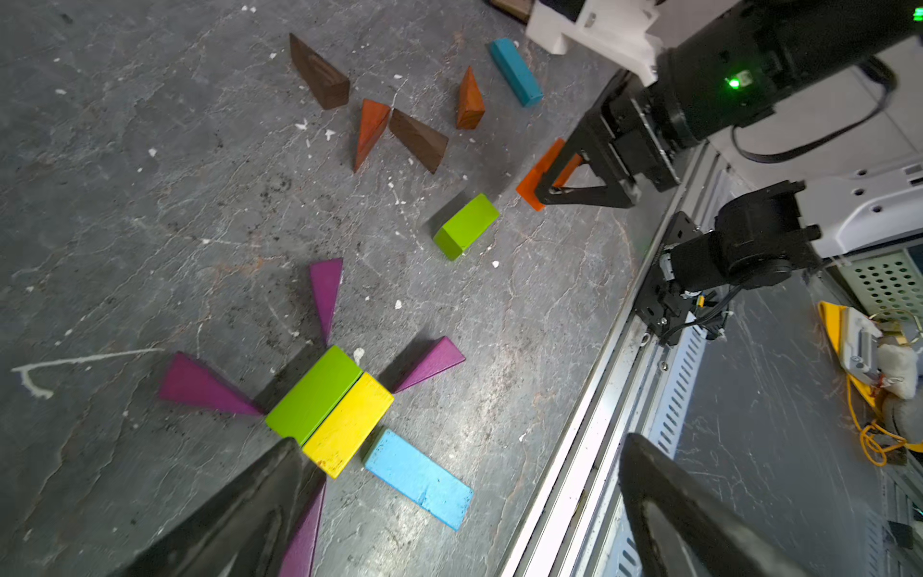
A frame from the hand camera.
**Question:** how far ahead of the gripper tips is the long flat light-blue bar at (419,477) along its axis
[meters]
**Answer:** 0.09 meters

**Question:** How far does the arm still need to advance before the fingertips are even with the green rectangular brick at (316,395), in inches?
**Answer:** 4 inches

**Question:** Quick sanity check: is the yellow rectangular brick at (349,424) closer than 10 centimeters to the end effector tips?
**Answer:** No

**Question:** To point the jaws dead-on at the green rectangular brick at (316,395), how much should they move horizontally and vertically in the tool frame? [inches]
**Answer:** Left 4 inches, then down 3 inches

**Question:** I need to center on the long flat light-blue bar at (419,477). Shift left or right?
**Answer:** Left

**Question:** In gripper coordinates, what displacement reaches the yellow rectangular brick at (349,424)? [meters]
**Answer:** Left 0.08 meters, then down 0.10 meters, then forward 0.09 meters

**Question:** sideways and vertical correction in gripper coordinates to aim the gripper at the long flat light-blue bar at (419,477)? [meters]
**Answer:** Left 0.03 meters, then down 0.15 meters

